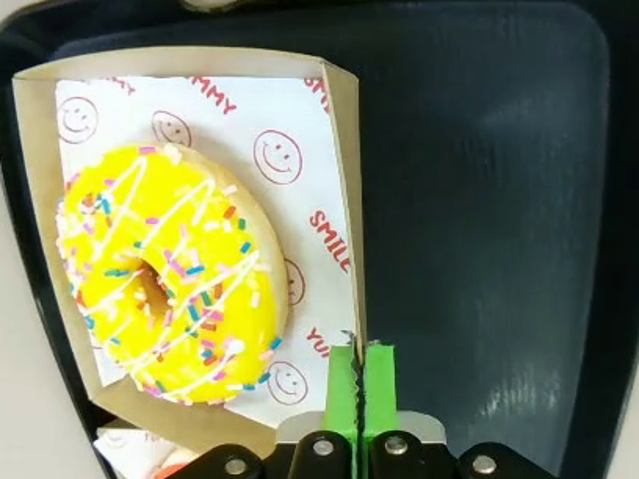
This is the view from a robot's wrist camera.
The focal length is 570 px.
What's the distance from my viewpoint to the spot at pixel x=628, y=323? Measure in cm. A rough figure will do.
About 22 cm
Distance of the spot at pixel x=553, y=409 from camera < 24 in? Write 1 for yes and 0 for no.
1
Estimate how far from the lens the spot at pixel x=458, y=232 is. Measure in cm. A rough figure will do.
About 23 cm
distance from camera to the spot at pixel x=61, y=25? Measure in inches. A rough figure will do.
About 9 in
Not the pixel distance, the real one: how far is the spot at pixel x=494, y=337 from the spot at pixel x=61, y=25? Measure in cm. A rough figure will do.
About 24 cm
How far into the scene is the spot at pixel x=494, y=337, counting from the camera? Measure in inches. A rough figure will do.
About 10 in
